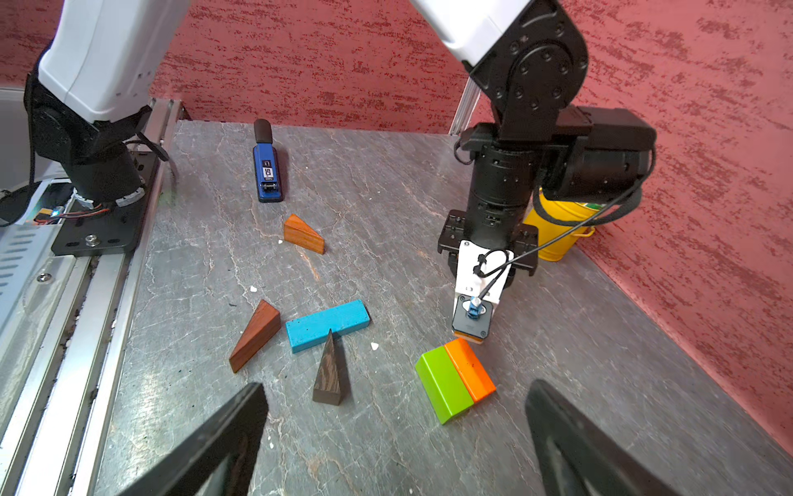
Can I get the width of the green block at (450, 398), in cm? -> 3.8 centimetres
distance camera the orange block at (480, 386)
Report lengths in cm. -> 28.8 centimetres
